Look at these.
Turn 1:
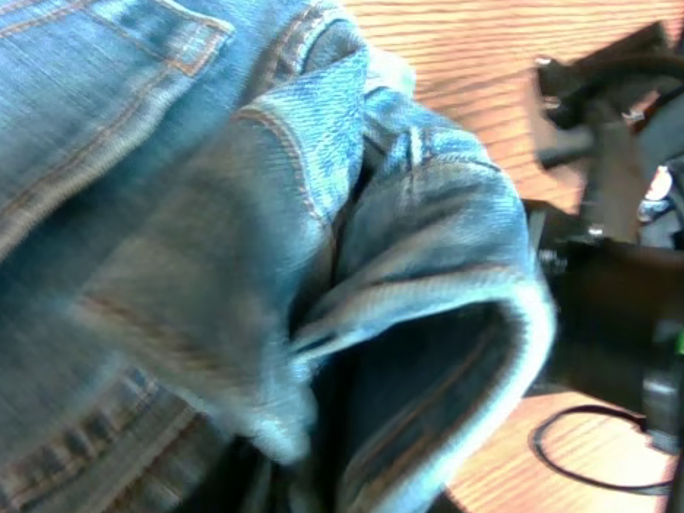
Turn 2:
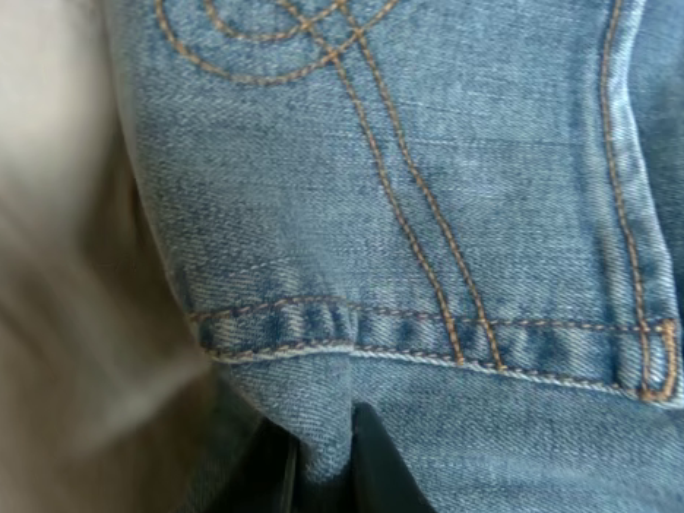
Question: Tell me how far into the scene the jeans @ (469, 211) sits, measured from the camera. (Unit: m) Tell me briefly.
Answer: Looks like 0.148 m.

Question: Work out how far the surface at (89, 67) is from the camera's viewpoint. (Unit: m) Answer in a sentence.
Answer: The depth is 0.140 m.

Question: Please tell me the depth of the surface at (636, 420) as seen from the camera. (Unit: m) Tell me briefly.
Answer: 0.137 m from the camera.

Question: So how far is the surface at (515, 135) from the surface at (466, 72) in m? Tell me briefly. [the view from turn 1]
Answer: About 0.054 m.

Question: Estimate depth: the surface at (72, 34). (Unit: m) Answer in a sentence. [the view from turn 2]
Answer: Its depth is about 0.140 m.

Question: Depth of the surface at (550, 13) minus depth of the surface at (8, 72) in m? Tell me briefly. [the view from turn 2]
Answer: Around 0.033 m deeper.

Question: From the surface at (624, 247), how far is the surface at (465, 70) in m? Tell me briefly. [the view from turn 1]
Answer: roughly 0.161 m

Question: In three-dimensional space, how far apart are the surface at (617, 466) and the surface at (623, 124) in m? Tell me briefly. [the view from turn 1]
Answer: Somewhere around 0.377 m.

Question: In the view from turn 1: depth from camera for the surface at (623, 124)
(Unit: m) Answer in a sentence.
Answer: The camera is 0.173 m from the surface at (623, 124).

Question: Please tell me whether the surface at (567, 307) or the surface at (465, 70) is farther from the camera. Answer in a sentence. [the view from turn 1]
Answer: The surface at (465, 70), it's more distant.

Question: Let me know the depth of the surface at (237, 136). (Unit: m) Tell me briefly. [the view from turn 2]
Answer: Maybe 0.136 m.

